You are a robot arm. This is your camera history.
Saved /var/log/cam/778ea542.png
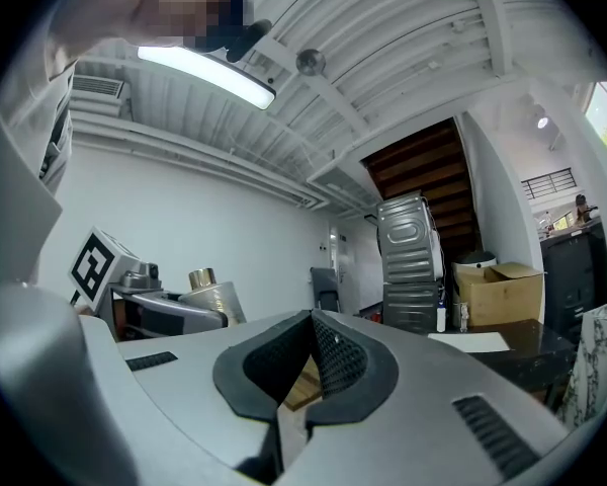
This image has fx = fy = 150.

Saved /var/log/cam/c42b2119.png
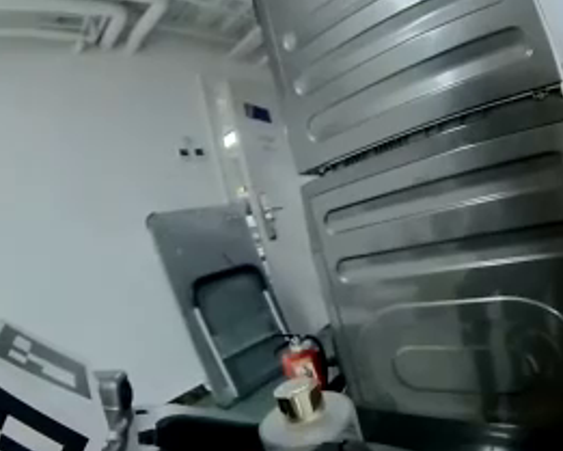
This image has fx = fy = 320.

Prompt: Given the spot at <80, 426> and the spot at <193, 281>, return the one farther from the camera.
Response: The spot at <193, 281>

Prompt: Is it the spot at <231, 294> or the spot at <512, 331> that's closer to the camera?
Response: The spot at <512, 331>

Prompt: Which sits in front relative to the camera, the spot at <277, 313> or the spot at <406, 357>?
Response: The spot at <406, 357>

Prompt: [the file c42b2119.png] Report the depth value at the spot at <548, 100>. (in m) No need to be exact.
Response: 0.3 metres

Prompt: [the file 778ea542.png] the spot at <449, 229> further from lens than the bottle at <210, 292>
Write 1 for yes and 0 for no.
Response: 1

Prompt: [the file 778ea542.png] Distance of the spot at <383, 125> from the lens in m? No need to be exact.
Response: 1.2 metres

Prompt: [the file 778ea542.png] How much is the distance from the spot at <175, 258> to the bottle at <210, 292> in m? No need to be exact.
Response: 1.8 metres

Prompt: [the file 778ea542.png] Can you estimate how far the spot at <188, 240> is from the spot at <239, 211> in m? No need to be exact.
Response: 0.8 metres

